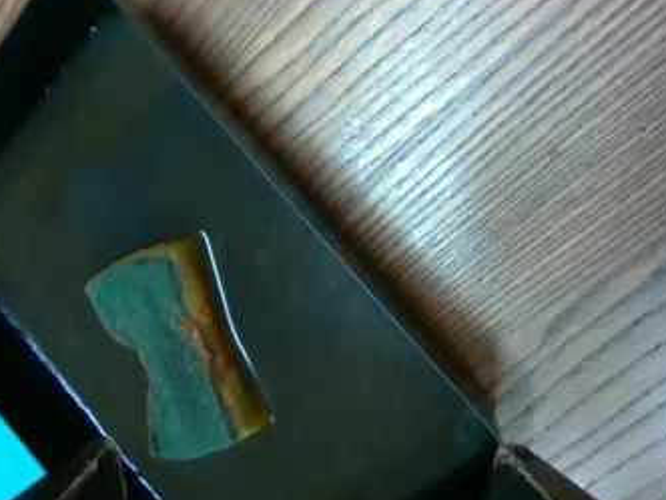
1. Which of pixel x=582, y=111 and pixel x=458, y=454 is the camera farther from?
A) pixel x=458, y=454
B) pixel x=582, y=111
A) pixel x=458, y=454
2. How far does pixel x=512, y=111 lie from the point of view of this shot?
A) 15.0 centimeters
B) 8.9 centimeters
C) 25.3 centimeters
C) 25.3 centimeters
3. What is the distance between the camera and pixel x=628, y=43?
A) 23.7 centimeters
B) 51.0 centimeters
A) 23.7 centimeters
4. Judging from the image, how far is pixel x=259, y=312 from pixel x=530, y=85?
A) 14.9 centimeters
B) 23.8 centimeters
C) 37.9 centimeters
A) 14.9 centimeters
